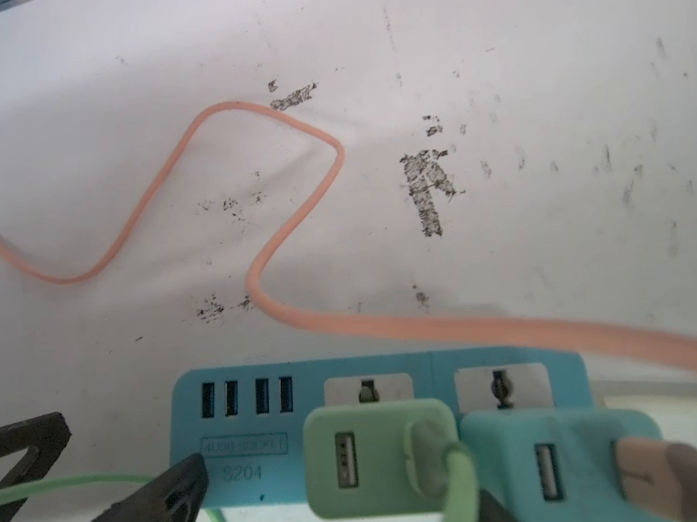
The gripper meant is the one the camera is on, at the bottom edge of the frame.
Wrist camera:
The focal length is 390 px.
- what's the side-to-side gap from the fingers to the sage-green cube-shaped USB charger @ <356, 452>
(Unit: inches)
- Right: 0.4 inches.
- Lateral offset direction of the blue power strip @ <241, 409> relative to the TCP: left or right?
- Left.
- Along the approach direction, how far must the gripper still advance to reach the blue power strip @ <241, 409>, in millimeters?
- 52 millimeters.
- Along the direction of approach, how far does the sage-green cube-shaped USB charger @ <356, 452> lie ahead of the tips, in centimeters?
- 0.9 centimeters.
